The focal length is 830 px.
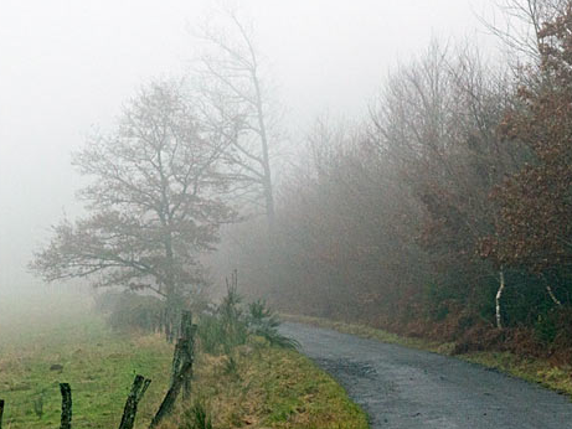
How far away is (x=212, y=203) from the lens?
123ft

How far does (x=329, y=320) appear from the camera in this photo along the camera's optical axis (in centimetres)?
3966

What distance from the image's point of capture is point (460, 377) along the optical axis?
59.2 ft

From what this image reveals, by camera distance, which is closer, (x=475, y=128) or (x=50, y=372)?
(x=50, y=372)

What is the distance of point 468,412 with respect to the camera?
13.6 m

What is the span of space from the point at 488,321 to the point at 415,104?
13.9m

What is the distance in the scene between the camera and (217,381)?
19224 mm

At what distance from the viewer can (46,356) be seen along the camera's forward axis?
1101 inches

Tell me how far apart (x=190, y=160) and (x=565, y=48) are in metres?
21.1

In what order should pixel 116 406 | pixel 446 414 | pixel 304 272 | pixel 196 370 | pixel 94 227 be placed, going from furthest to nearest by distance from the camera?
pixel 304 272 → pixel 94 227 → pixel 196 370 → pixel 116 406 → pixel 446 414

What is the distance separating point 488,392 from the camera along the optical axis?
51.7 ft

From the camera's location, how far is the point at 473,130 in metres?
26.4

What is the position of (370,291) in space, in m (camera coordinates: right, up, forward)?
(3.74, -3.44, 36.70)

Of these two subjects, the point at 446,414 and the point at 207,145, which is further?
the point at 207,145

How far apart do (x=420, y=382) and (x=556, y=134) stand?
21.2 feet

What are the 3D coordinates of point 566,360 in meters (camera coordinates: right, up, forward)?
(6.24, -3.25, 18.47)

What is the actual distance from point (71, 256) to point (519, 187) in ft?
69.2

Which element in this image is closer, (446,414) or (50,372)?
(446,414)

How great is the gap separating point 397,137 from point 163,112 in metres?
10.7

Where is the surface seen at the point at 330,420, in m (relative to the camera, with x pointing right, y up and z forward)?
(0.70, -3.24, 12.97)

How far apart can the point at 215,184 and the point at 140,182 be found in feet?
14.3

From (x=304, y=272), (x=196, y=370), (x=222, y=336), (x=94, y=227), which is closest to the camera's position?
(x=196, y=370)

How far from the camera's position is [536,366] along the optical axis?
62.5 ft
